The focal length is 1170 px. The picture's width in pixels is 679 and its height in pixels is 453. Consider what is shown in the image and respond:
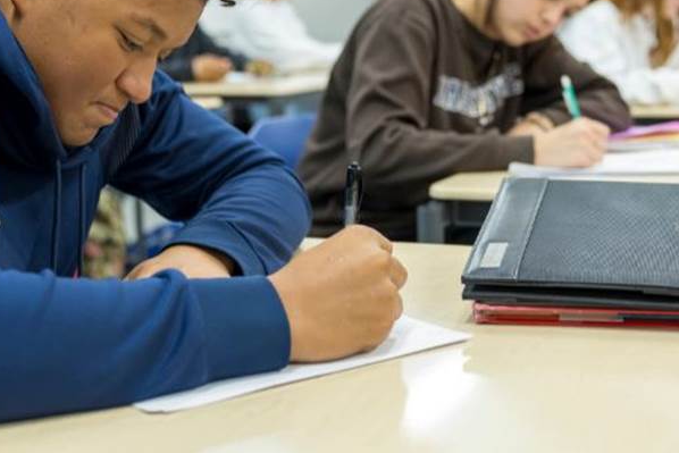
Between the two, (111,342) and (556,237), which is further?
(556,237)

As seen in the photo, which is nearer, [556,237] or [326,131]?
[556,237]

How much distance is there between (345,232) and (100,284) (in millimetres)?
235

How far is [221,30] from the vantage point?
527 cm

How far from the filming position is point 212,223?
46.0 inches

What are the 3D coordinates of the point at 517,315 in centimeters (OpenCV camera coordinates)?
(15, 8, 103)

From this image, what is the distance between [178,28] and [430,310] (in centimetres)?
34

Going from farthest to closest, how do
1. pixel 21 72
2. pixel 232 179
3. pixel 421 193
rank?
1. pixel 421 193
2. pixel 232 179
3. pixel 21 72

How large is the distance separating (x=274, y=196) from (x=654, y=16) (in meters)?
2.23

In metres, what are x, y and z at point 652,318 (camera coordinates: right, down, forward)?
(0.26, 0.08, 0.99)

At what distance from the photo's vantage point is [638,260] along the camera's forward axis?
3.37 ft

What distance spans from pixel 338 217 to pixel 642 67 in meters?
1.42

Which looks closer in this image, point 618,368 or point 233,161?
point 618,368

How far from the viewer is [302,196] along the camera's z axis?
1.32m

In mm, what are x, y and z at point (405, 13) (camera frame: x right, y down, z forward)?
(118, -381, 2073)

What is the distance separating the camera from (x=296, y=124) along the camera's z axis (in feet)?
7.62

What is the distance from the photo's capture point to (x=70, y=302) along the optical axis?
778 millimetres

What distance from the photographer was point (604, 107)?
2.30m

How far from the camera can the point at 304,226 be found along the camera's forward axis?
129 cm

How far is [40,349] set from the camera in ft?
2.49

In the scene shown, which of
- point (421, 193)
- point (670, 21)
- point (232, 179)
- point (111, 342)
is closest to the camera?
point (111, 342)

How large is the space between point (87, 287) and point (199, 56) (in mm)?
4044

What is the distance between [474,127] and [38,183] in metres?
1.22
